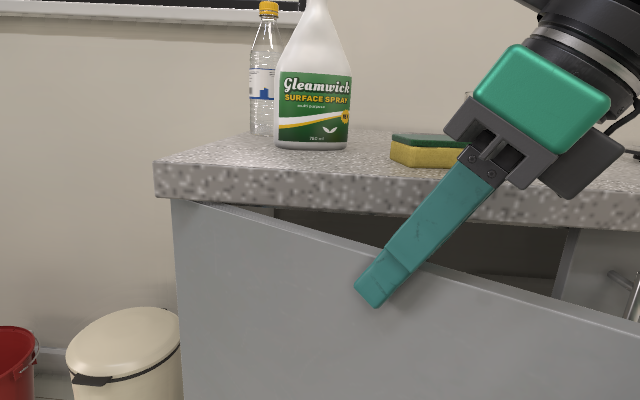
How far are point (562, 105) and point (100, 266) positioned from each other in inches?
48.20

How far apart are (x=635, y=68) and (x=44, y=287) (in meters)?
1.42

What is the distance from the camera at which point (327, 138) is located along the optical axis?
1.549 ft

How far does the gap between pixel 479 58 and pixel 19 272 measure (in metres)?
1.46

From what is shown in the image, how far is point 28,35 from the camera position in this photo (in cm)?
89.2

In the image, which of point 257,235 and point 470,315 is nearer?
point 470,315

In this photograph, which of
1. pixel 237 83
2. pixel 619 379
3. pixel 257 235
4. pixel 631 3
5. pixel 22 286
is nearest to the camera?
pixel 631 3

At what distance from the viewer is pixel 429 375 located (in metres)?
0.26

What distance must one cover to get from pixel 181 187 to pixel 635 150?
0.66m

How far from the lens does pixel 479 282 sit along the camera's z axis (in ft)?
0.76

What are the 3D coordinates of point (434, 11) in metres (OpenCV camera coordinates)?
(0.267, -0.440, 0.814)

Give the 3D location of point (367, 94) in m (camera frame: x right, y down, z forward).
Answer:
(0.119, -0.265, 0.875)

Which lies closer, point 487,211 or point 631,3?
point 631,3

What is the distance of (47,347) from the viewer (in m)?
1.16

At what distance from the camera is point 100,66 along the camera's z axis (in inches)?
35.47

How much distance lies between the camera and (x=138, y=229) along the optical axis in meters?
1.02

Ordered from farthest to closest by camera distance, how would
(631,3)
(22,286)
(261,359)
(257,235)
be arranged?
(22,286), (261,359), (257,235), (631,3)

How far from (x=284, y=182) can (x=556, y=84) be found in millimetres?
247

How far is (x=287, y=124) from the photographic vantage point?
457 mm

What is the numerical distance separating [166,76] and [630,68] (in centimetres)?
94.6

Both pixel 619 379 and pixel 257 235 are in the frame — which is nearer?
pixel 619 379

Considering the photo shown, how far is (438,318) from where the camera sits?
0.803 ft

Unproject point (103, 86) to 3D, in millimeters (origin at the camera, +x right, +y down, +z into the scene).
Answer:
(-568, -298, 914)
